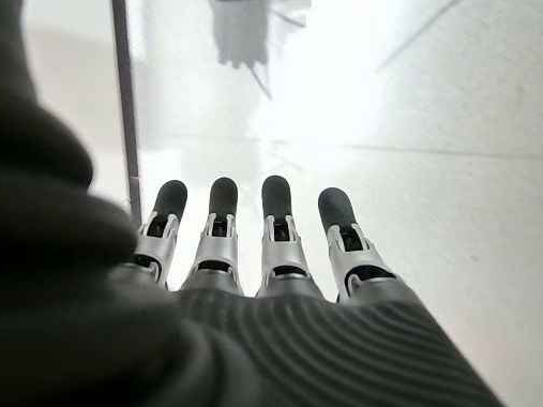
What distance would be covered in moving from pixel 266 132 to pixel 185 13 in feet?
0.778

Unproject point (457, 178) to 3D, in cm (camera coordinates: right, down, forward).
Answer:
(30.6, -4.3, 58.2)

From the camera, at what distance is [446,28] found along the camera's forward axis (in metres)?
0.497

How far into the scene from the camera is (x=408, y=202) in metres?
0.607

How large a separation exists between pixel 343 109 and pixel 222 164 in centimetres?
23.2

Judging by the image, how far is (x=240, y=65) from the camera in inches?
20.71

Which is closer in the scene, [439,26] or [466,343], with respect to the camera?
[439,26]

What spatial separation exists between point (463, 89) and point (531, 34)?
0.347 ft

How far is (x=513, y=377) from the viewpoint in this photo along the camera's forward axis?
28.73 inches

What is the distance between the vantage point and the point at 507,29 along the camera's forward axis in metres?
0.491

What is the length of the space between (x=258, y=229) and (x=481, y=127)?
40.5 centimetres

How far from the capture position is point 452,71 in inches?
20.47

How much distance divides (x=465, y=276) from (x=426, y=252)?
0.083 m

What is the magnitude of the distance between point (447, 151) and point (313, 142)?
213 mm

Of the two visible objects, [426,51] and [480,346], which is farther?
[480,346]

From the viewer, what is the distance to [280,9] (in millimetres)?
494

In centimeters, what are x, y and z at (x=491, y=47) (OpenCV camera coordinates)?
(31.6, -22.7, 50.2)

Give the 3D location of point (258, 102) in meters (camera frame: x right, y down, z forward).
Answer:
(-0.023, -0.177, 0.550)

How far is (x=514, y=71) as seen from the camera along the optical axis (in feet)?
1.679

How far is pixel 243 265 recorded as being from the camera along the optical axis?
2.231 feet
